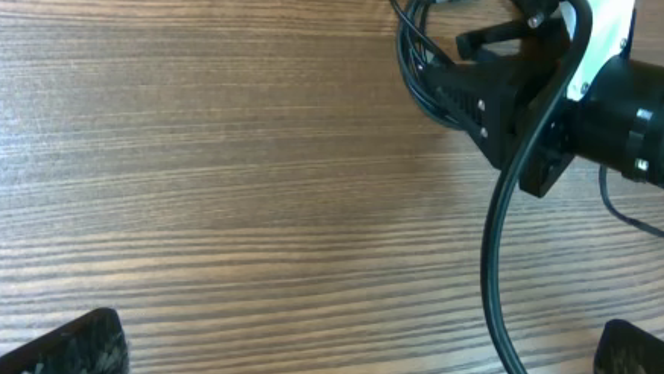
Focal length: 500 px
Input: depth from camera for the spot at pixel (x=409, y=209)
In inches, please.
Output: 13 in.
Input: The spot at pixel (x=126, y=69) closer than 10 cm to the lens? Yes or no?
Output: No.
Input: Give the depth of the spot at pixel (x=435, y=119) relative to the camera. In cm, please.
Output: 33 cm.
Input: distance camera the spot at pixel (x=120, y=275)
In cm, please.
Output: 29 cm.
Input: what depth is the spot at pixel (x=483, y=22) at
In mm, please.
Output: 338 mm.
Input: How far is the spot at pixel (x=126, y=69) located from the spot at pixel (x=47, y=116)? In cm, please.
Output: 5 cm.
